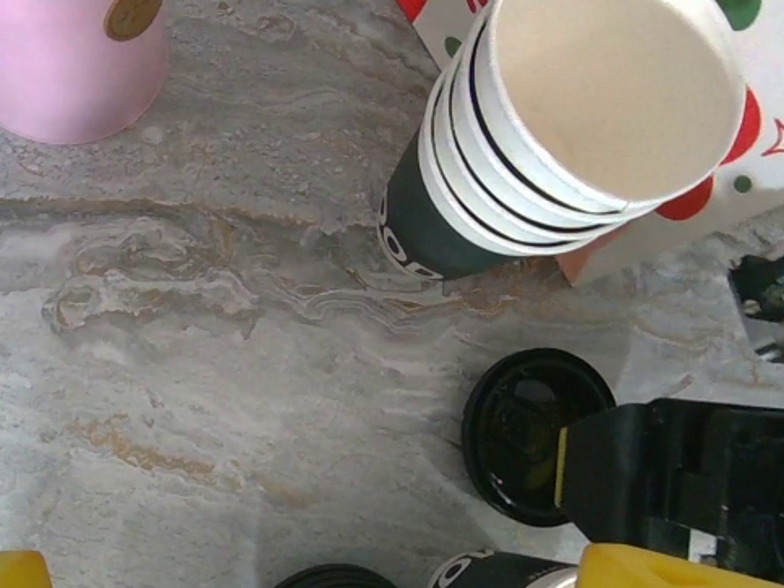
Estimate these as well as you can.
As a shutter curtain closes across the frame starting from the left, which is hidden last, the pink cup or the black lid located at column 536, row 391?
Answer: The black lid
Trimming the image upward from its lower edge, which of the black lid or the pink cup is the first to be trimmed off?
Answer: The black lid
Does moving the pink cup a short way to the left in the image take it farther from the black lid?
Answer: Yes
